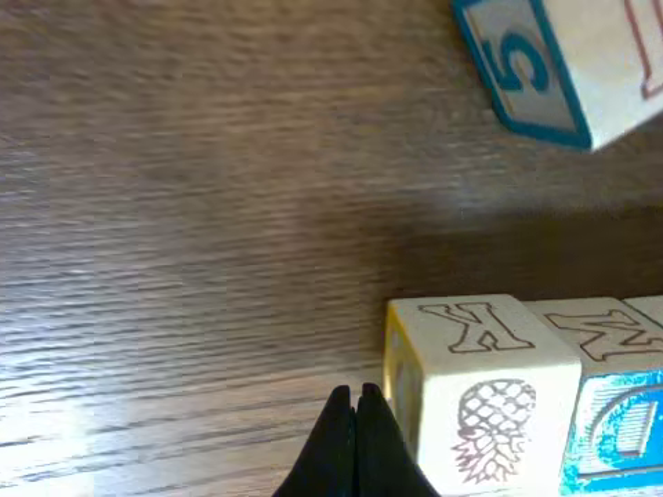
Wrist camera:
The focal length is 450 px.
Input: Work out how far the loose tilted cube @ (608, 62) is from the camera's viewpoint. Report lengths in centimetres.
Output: Around 6.1 centimetres.
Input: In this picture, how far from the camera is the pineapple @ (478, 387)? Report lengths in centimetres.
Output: Around 7.7 centimetres.
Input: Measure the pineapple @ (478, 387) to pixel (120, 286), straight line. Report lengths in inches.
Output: Around 3.0 inches.
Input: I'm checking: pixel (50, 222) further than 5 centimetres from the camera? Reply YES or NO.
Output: YES.
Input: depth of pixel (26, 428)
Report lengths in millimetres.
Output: Around 108 millimetres.
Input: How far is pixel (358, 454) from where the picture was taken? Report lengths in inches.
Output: Around 2.7 inches.
